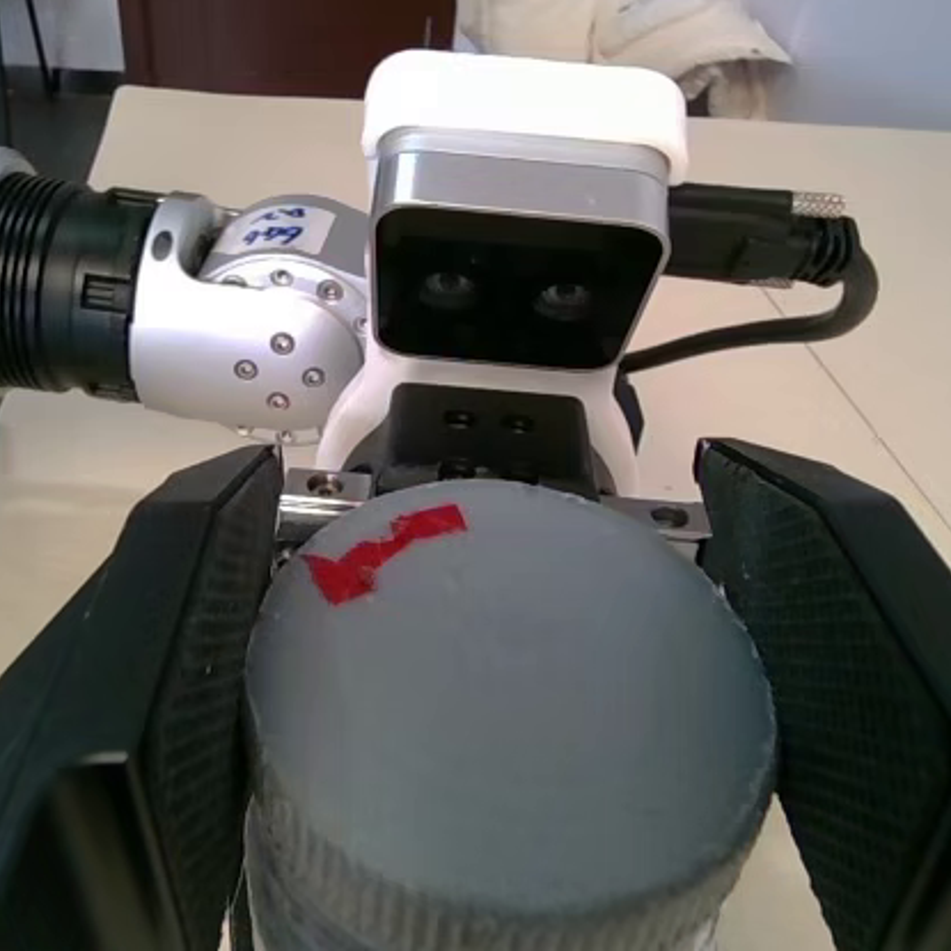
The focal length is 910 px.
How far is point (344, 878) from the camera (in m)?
0.066
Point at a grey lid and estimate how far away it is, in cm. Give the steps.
Position in the image: (521, 732)
Opposite edges: (250, 702), (768, 702)
Apparent size = 768 - 250 = 518 px
True size: about 4.4 cm
Depth = focal length * true size / apparent size = 910 * 4.4 / 518 = 7.7 cm
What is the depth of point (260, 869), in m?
0.075
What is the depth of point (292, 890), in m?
0.070
